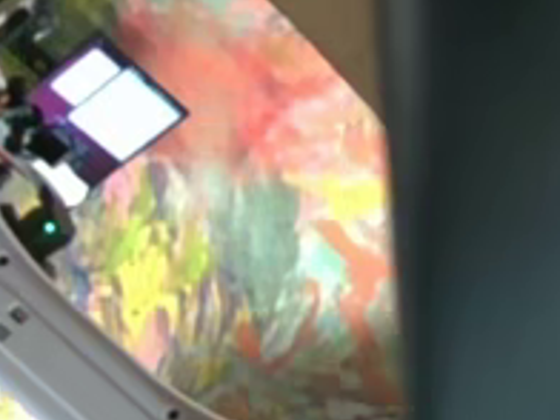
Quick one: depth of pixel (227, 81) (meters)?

2.608

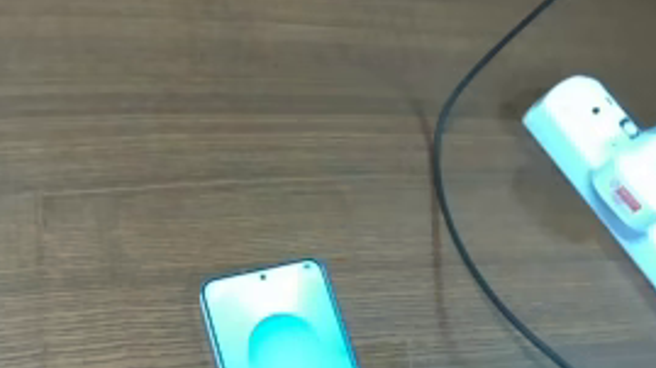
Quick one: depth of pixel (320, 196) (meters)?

0.461

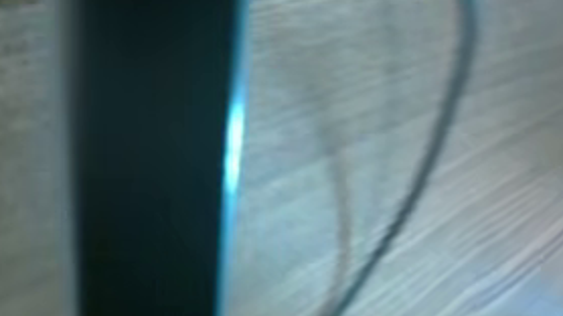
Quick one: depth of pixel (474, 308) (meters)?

0.447

